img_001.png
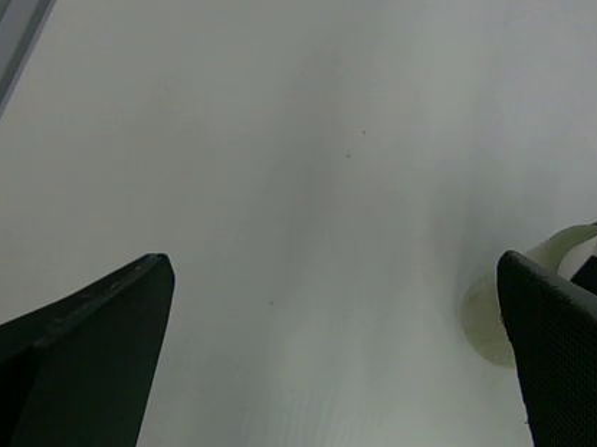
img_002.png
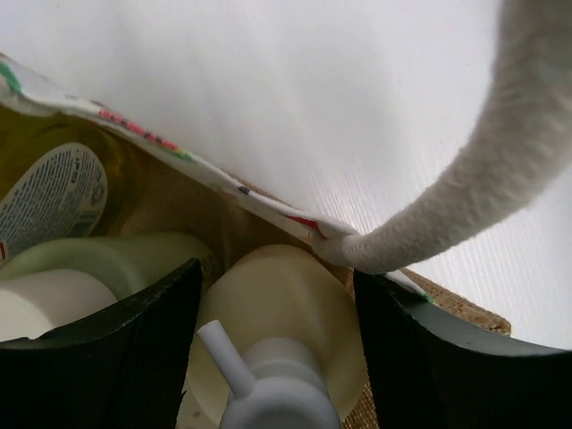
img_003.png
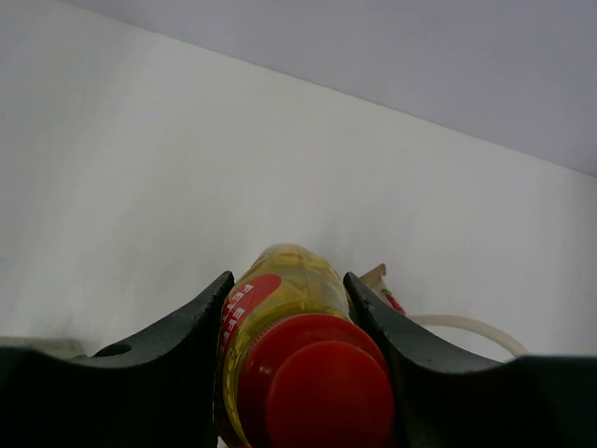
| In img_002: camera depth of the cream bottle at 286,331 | 5 inches |
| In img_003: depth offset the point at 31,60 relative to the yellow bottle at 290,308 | 19 inches |
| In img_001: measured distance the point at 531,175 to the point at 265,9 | 10 inches |
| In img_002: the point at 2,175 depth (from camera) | 5 inches |
